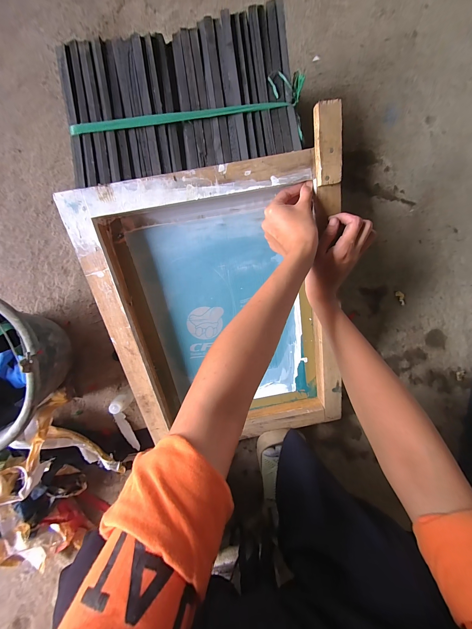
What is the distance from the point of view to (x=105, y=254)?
1.097 ft

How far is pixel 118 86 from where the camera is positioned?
0.350m

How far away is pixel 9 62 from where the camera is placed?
0.488 m

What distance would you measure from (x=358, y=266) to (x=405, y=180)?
0.211 m

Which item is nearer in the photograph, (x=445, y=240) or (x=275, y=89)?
(x=275, y=89)

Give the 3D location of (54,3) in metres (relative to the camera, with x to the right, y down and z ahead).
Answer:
(-0.374, -0.642, 0.488)

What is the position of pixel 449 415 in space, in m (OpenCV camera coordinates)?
(0.473, 0.225, 0.525)

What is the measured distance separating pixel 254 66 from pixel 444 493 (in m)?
0.564

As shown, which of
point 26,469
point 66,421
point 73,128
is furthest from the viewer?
point 66,421

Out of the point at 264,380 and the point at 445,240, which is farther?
the point at 445,240

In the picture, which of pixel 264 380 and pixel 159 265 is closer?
pixel 159 265

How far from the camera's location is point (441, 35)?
51.5cm

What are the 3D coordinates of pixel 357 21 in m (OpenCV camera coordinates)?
(0.261, -0.631, 0.510)

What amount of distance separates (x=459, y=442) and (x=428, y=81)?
791 mm

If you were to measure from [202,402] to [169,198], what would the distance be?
0.264m

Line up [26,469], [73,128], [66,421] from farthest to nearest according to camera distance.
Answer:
[66,421], [26,469], [73,128]

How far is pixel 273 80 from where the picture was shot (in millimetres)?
356

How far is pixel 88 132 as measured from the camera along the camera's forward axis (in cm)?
34.7

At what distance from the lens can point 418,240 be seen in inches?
20.59

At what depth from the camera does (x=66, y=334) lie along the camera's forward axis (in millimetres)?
489

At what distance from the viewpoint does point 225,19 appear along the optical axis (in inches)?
13.74

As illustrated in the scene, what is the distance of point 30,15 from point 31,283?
0.551 metres

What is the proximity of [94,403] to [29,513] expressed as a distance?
207 mm
